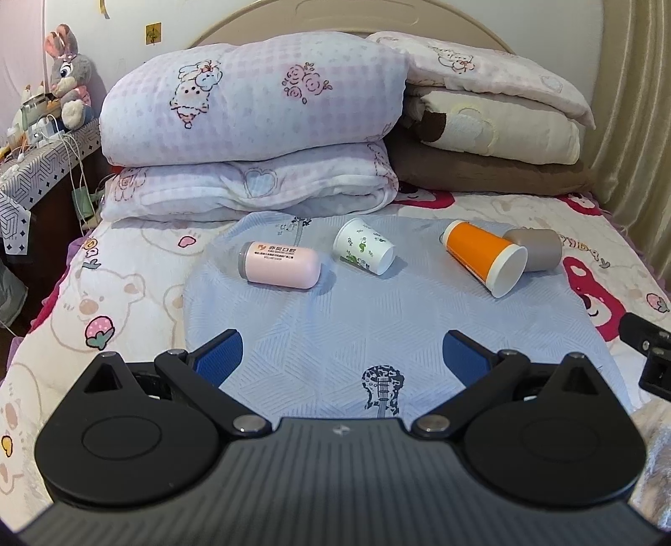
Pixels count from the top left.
Input: What distance separates pixel (401,286) from the camera? Round it.
Output: approximately 19 inches
Input: How far back from the lens is the pink cup seen at (279,266)? Round it.
Output: approximately 18 inches
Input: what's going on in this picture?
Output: a black gripper with blue pads is facing a bed where a few cups and a pink bottle-like container lie on a blue cloth, with folded quilts and pillows stacked behind them.
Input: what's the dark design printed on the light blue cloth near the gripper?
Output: it looks like a guitar.
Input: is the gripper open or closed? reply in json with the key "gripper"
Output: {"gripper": "open"}
